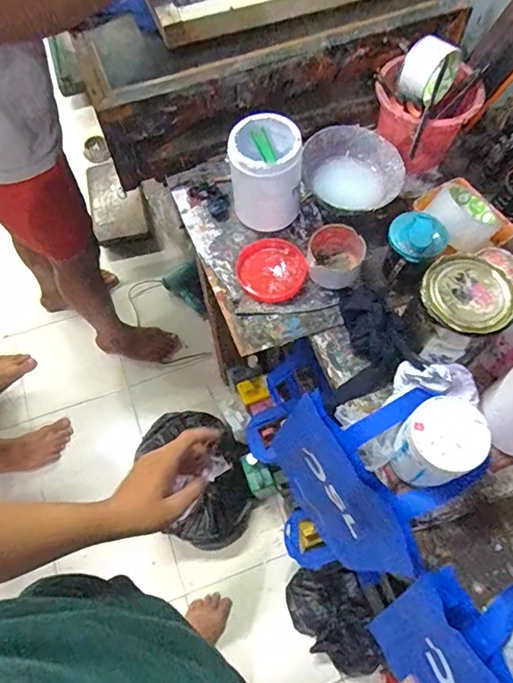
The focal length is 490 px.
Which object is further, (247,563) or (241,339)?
(247,563)

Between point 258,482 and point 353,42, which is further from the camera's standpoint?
point 258,482

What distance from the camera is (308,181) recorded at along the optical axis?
30.96 inches

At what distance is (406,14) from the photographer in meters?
0.758

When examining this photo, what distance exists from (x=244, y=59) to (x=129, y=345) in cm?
101.4

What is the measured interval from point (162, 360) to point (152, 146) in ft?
2.895

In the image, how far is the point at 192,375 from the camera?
1.517m

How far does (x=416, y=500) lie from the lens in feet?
1.924

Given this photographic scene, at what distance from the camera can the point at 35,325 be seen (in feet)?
5.383

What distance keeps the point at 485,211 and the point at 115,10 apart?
0.636m

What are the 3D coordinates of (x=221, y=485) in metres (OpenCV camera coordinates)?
(-0.089, 0.371, 1.250)

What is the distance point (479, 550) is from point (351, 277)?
38.9 cm

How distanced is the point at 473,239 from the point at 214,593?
1067 mm

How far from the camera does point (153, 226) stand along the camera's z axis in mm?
1626

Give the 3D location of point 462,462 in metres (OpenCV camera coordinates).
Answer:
(0.213, 0.126, 0.504)

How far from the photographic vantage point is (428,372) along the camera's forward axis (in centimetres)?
60.5

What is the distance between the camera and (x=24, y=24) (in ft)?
2.071

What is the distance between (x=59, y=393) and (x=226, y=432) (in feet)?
1.934

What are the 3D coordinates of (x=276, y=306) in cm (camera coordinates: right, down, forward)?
(2.9, -5.1, 71.7)

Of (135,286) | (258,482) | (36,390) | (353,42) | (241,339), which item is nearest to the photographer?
(241,339)

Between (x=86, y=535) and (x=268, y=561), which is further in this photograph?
(x=268, y=561)

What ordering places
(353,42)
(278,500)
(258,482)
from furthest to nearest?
1. (278,500)
2. (258,482)
3. (353,42)

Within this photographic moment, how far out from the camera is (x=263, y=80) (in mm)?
750
